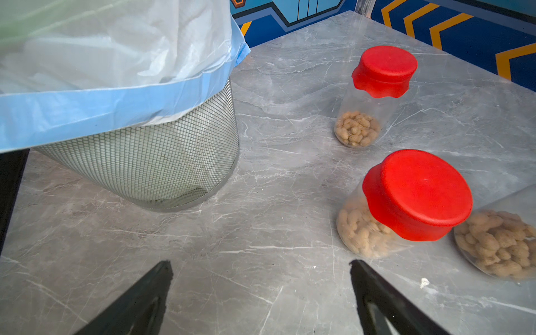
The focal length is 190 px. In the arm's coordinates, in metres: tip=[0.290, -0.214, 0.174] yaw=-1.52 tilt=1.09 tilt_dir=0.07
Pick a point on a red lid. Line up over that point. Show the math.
Red lid: at (417, 192)
Going straight down, the gripper lands at: (267, 291)
Offset right in the picture ≈ 0.123 m
Offset up in the picture ≈ 0.055 m
Picture right, in the arm's axes = (cos(yaw), sin(yaw)) = (cos(-1.52), sin(-1.52)) = (0.051, -0.999)
Picture up, in the arm's axes = (-sin(yaw), cos(yaw)) = (0.999, 0.051)
Move = offset right × picture right + offset up × picture up = 0.123 × (0.051, -0.999) + 0.055 × (0.999, 0.051) = (0.061, -0.120) m
Goal = tip + move = (0.290, -0.214) + (0.061, -0.120) = (0.351, -0.334) m
Distance to move = √(0.061² + (-0.120)²) = 0.135 m
Lined up already (within 0.02 m)? 0.135 ≥ 0.02, so no
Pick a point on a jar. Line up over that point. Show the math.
Jar: at (378, 84)
Going straight down, the gripper lands at: (267, 291)
Offset right in the picture ≈ 0.146 m
Offset up in the picture ≈ 0.200 m
Picture right, in the arm's axes = (cos(yaw), sin(yaw)) = (cos(-1.52), sin(-1.52)) = (0.051, -0.999)
Picture up, in the arm's axes = (-sin(yaw), cos(yaw)) = (0.999, 0.051)
Move = offset right × picture right + offset up × picture up = 0.146 × (0.051, -0.999) + 0.200 × (0.999, 0.051) = (0.207, -0.136) m
Goal = tip + move = (0.290, -0.214) + (0.207, -0.136) = (0.497, -0.350) m
Distance to move = √(0.207² + (-0.136)²) = 0.248 m
Lined up already (within 0.02 m)? 0.248 ≥ 0.02, so no
